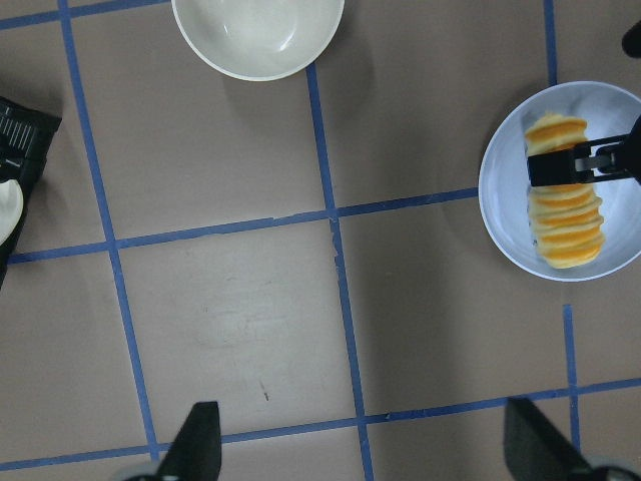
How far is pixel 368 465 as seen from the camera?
0.537 meters

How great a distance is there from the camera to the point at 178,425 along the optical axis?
0.530 m

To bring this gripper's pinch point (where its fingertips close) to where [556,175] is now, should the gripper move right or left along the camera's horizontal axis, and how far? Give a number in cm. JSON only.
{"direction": "right", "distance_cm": 19.7}

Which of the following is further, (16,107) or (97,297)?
(97,297)

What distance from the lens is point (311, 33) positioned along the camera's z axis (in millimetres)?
452

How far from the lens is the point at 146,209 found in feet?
1.622

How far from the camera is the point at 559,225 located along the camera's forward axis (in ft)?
1.496

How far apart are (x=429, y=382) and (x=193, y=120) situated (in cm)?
38.1

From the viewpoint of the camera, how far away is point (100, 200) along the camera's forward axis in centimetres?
49.3

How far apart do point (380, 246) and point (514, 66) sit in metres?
0.228

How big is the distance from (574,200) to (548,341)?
0.165m

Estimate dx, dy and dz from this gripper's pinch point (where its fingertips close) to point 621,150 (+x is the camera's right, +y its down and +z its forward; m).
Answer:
(0.209, -0.125, 0.183)

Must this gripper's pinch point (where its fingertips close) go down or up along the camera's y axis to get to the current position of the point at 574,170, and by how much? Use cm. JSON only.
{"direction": "up", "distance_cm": 11.8}

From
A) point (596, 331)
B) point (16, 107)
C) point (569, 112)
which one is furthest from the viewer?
point (596, 331)

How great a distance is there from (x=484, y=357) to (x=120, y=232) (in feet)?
1.378

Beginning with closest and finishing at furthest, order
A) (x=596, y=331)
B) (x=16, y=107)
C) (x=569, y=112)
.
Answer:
(x=16, y=107), (x=569, y=112), (x=596, y=331)

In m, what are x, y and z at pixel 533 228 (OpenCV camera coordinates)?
(0.218, -0.014, 0.482)

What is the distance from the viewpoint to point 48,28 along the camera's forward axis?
46.8cm

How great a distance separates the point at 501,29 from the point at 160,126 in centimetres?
36.1

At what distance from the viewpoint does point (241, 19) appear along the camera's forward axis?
0.464 m

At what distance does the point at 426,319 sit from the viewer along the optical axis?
1.677 ft

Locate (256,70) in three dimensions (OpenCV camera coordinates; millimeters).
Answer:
(-63, -164, 444)

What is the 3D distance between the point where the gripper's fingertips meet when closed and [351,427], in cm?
40.1

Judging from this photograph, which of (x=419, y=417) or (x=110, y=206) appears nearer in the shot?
(x=110, y=206)

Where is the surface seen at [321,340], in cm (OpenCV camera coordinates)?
(-0.2, 10.8, 51.5)

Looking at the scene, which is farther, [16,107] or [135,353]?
[135,353]

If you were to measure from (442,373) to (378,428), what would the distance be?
0.097 meters
